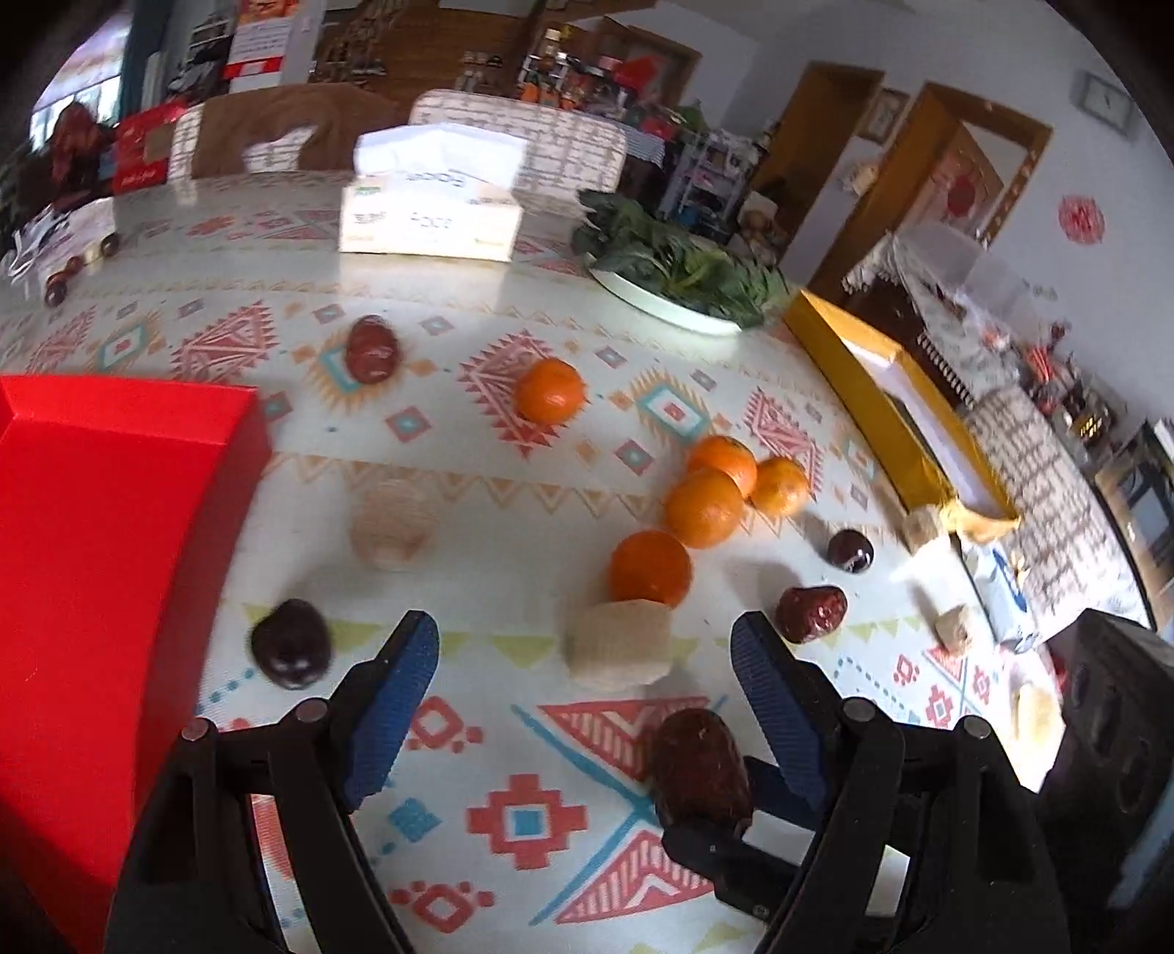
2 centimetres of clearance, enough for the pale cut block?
No.
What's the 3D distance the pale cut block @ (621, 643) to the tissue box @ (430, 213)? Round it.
32 centimetres.
